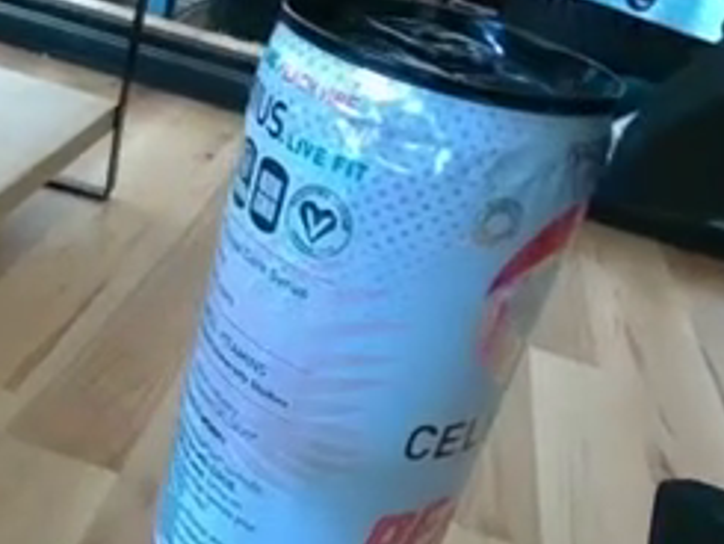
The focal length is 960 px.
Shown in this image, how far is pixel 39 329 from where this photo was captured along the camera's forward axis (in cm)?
33.4

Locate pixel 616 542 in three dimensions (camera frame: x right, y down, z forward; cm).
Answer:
(8.3, 9.0, 32.5)

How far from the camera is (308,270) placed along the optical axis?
0.147 metres

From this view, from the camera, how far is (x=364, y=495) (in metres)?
0.163

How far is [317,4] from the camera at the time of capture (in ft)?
0.491

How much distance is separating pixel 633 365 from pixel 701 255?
19.7cm

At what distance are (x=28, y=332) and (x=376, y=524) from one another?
0.207 metres

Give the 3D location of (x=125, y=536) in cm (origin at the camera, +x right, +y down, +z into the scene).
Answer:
(-6.6, 7.4, 25.5)

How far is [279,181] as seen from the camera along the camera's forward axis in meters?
0.146

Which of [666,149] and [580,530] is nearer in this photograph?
[666,149]

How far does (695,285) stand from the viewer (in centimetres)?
57.2

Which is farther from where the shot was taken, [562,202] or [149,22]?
[149,22]

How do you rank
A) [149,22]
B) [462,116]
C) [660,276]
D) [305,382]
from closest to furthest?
[462,116]
[305,382]
[660,276]
[149,22]

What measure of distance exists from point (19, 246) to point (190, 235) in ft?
0.277

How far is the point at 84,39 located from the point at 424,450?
0.535 metres

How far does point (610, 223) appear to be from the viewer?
62.9 centimetres

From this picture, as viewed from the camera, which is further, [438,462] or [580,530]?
[580,530]

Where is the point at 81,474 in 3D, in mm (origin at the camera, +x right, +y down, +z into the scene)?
(-83, 60, 272)

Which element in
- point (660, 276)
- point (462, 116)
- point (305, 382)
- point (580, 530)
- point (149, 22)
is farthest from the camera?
point (149, 22)

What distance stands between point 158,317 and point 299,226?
0.768 ft

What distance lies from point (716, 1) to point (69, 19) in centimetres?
55.5

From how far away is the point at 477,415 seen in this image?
164mm

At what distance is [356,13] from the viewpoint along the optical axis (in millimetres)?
152
